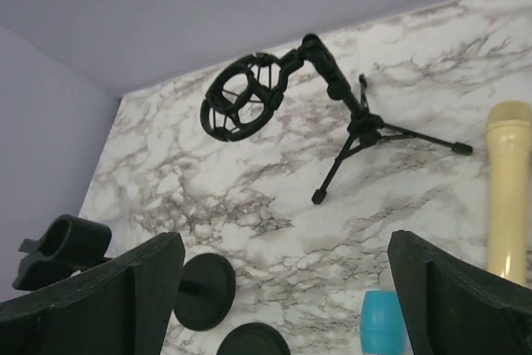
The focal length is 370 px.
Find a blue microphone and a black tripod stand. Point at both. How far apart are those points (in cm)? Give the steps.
Blue microphone: at (382, 320), depth ≈ 35.2 cm
Black tripod stand: at (225, 102), depth ≈ 34.6 cm
Offset in the image plane ≈ 25.7 cm
Depth offset = 35.2 - 34.6 = 0.6 cm
Distance = √(offset in the image plane² + depth offset²) = √(25.7² + 0.6²) = 25.7 cm
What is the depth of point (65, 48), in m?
0.766
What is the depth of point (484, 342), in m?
0.075
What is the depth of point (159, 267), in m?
0.123
